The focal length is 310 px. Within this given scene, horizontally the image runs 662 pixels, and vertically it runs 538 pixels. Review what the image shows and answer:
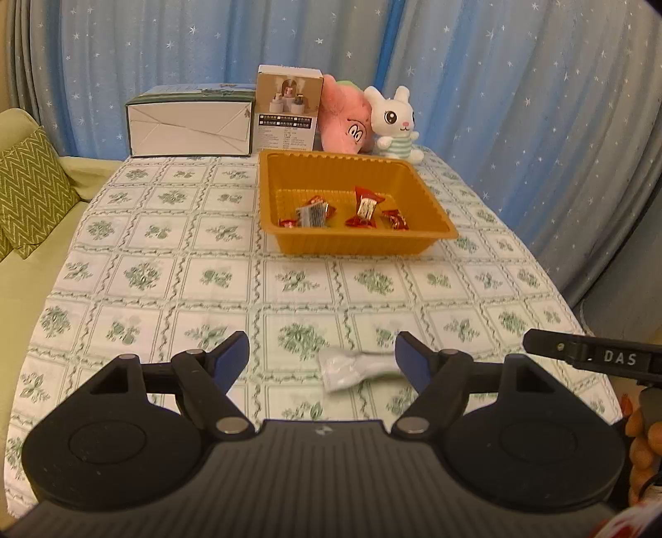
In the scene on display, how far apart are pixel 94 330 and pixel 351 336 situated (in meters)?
0.297

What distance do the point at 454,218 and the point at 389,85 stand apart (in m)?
0.445

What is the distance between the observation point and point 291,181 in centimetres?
51.9

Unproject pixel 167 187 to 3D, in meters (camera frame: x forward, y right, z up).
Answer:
(0.488, -0.276, 0.132)

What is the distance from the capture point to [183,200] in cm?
46.5

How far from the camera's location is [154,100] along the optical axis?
0.494 m

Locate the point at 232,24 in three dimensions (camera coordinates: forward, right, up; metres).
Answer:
(0.701, -0.274, 0.718)

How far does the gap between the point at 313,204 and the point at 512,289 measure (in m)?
0.353

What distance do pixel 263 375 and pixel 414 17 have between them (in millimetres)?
867

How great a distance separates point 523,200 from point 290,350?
1.089 meters

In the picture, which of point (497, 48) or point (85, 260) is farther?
point (497, 48)

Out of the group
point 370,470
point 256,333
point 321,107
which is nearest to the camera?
point 370,470

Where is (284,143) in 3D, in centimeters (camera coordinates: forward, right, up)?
(63.1, -8.4, 25.5)

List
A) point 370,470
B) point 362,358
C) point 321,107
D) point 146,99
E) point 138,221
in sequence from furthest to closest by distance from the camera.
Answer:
1. point 321,107
2. point 146,99
3. point 138,221
4. point 362,358
5. point 370,470

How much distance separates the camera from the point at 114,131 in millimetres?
923

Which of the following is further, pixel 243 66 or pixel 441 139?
pixel 441 139

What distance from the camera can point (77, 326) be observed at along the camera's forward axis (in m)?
0.268

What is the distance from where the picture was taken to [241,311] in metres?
0.338

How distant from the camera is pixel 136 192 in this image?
18.28 inches

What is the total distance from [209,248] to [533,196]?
1.149 metres

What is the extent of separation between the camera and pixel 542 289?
0.450 meters

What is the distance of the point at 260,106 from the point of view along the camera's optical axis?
564 millimetres

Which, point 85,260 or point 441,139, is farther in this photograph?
point 441,139
